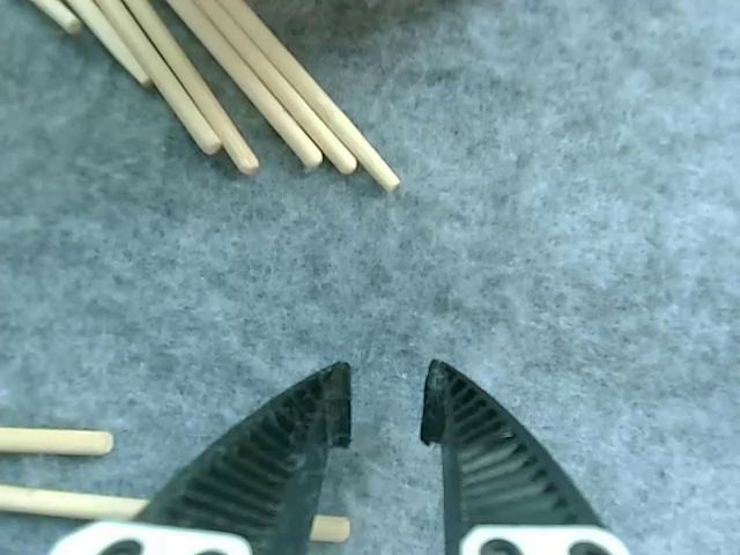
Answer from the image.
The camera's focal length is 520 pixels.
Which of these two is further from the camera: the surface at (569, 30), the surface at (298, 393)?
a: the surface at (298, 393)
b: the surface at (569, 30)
b

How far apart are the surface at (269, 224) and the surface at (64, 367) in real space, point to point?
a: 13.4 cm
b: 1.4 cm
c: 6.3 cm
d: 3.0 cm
c

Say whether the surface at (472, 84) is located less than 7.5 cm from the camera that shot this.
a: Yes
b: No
b

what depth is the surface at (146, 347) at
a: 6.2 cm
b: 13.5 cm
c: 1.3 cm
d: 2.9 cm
b

